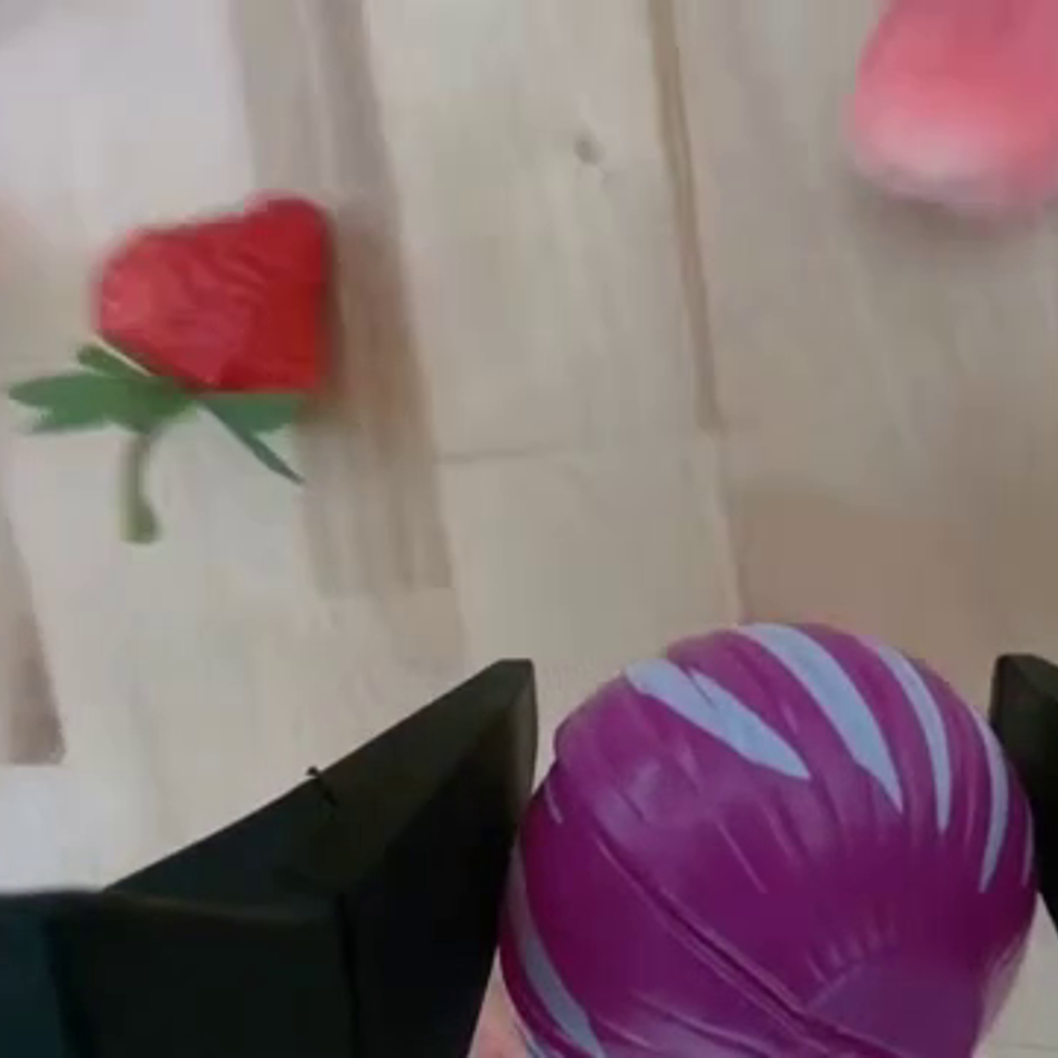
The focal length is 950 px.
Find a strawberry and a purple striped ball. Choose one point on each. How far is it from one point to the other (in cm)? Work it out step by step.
Strawberry: at (213, 283), depth ≈ 13.3 cm
Purple striped ball: at (768, 900), depth ≈ 7.3 cm
Offset across the image ≈ 9.6 cm
Depth offset = 13.3 − 7.3 = 6.0 cm
Total distance = √(offset across the image² + depth offset²) = √(9.6² + 6.0²) = 11.3 cm
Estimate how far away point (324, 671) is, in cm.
16.8
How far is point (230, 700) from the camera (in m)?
0.17
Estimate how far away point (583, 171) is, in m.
0.14
